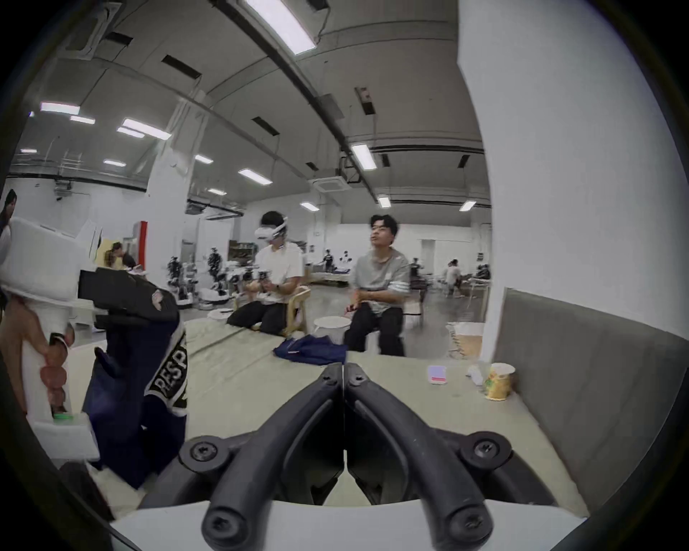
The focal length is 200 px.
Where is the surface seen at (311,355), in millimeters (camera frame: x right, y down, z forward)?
(-149, 361, 878)

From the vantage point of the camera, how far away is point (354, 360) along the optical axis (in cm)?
91.0

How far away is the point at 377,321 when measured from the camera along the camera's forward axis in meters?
1.40

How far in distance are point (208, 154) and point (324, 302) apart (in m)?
7.51

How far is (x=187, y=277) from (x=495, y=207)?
4615 mm

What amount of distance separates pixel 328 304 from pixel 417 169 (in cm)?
688.5

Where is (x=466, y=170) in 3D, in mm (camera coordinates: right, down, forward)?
(5166, -4462, 6923)

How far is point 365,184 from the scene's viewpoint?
254.33 inches

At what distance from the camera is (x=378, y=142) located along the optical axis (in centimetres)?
553.0

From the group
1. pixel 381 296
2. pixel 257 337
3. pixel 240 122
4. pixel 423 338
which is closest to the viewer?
pixel 257 337

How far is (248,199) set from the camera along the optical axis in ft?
36.14

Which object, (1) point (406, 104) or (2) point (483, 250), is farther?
(2) point (483, 250)

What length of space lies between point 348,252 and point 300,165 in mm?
4473

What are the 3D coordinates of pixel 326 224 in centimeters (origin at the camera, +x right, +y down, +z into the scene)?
(-83.0, -239.9, 931.9)

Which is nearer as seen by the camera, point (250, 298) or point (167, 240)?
point (250, 298)

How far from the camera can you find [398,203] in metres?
8.42

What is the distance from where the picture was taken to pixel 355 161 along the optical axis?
482.8 centimetres

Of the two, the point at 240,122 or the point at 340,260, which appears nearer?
the point at 240,122

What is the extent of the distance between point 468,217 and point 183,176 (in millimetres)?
10017

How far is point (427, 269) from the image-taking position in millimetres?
8075

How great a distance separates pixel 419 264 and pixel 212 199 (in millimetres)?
10982

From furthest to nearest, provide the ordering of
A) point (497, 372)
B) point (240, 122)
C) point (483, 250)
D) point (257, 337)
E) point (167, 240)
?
point (483, 250) > point (240, 122) > point (167, 240) > point (257, 337) > point (497, 372)

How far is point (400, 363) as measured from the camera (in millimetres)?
874
